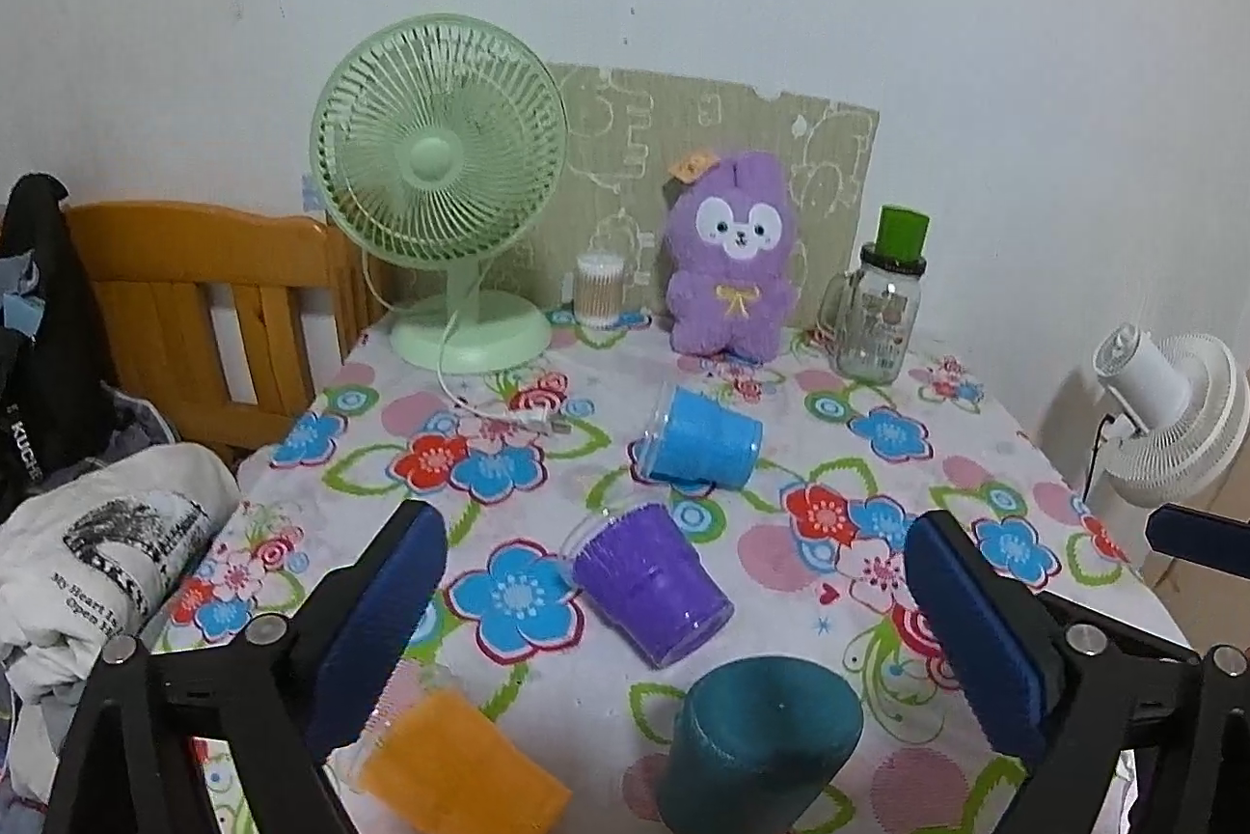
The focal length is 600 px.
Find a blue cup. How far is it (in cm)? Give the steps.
Position in the image: (694, 440)
Opposite edges: (646, 425), (755, 464)
Size in the image = √((755 − 646)² + (464 − 425)²) = 116 px
Actual size ≈ 8.4 cm
Distance from the camera = focal length × actual size / size in the image = 600 × 8.4 / 116 = 43.4 cm
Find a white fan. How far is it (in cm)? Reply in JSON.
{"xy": [1160, 449], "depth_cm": 62.9}
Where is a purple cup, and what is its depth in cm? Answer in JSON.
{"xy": [636, 567], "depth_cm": 28.8}
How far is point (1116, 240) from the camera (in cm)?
73.9
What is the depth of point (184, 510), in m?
0.44
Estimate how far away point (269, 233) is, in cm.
59.0
